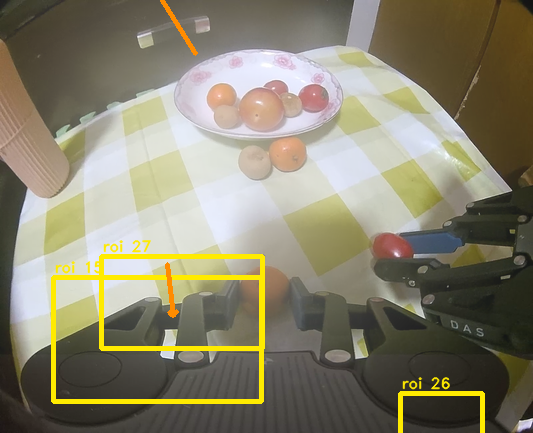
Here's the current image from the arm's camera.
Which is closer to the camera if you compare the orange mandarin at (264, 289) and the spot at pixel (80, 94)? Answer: The orange mandarin at (264, 289).
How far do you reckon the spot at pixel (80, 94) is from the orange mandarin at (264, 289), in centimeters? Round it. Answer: Looks like 35 centimetres.
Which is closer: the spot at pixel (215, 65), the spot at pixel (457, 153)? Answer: the spot at pixel (457, 153)
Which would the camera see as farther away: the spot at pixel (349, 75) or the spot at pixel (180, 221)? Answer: That would be the spot at pixel (349, 75).
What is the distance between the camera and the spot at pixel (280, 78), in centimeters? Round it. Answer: Roughly 29 centimetres from the viewpoint.
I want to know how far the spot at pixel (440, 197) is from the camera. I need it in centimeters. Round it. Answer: I'd say 22 centimetres.
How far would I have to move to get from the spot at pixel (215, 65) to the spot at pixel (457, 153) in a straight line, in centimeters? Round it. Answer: They're about 33 centimetres apart.
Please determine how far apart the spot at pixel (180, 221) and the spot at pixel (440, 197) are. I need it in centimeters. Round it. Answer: About 26 centimetres apart.
